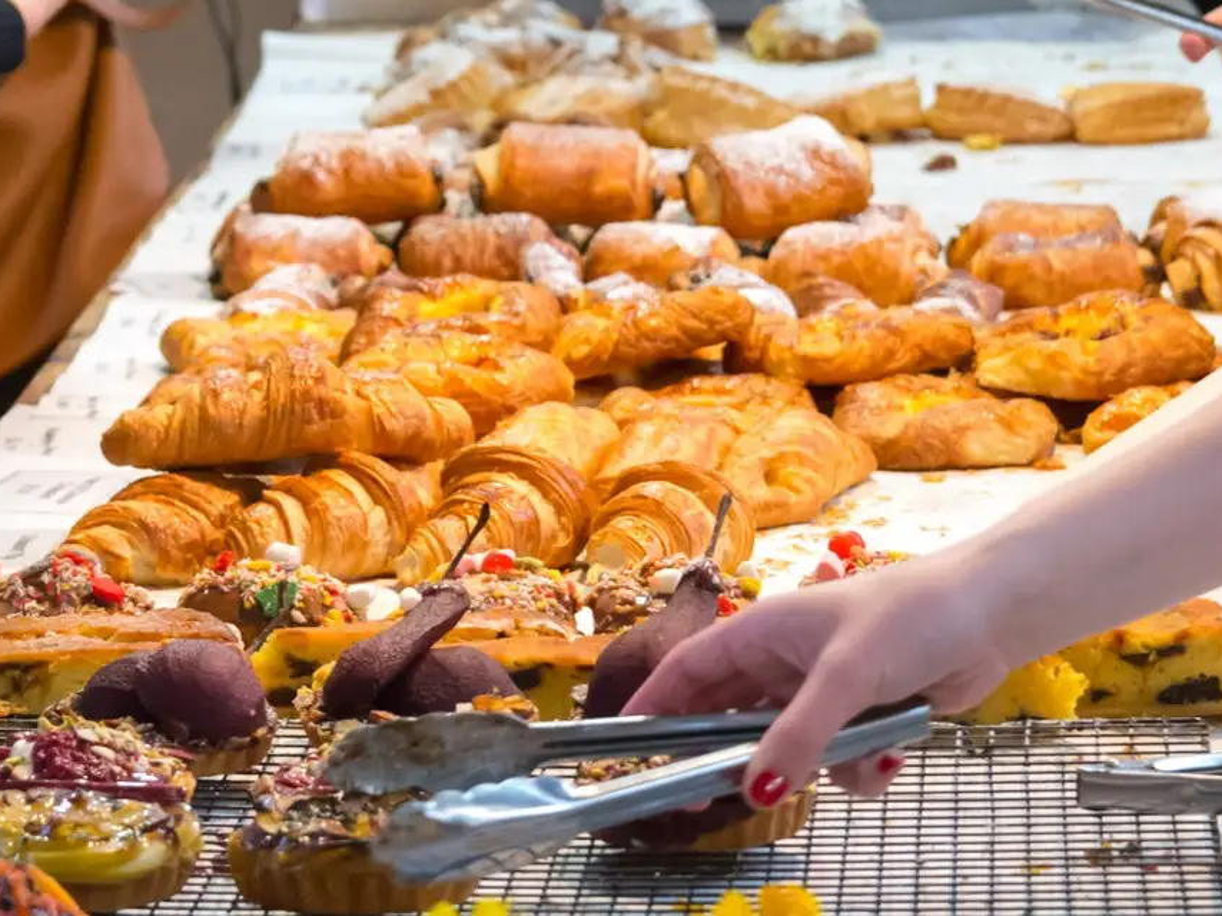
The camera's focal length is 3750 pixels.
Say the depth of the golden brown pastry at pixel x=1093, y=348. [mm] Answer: Estimated at 1852 millimeters.
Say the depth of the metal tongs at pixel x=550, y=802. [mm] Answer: Estimated at 1114 millimeters.
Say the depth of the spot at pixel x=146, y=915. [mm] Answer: Estimated at 1253 millimeters.
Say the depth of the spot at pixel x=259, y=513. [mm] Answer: Estimated at 1654 millimeters.
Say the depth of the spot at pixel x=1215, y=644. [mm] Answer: Estimated at 1432 millimeters.
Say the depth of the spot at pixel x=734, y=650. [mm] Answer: Estimated at 1177 millimeters.
